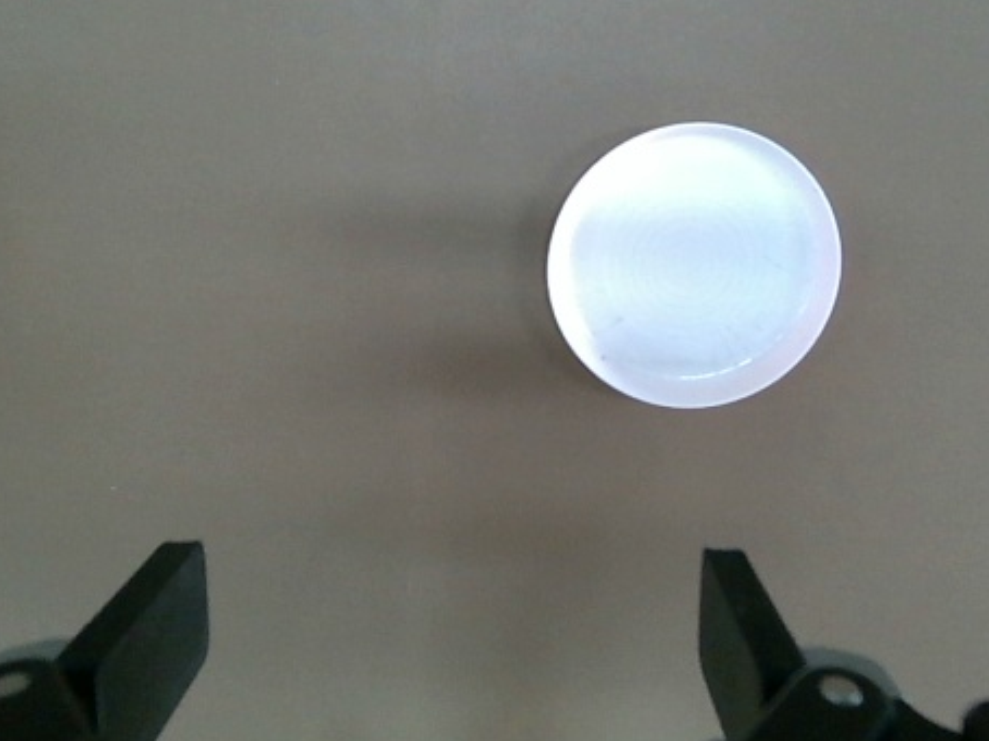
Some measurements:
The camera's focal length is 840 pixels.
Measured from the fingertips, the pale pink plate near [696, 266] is 41 centimetres away.
